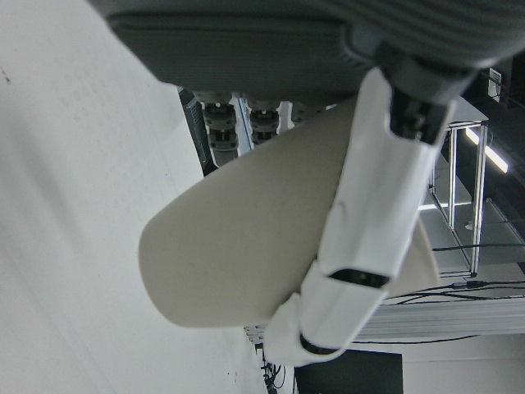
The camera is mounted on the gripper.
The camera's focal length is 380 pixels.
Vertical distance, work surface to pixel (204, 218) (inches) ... 7.8
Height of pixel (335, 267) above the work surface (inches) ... 9.4
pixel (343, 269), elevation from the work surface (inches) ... 9.4
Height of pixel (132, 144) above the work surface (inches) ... 0.0
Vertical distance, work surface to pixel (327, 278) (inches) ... 9.3
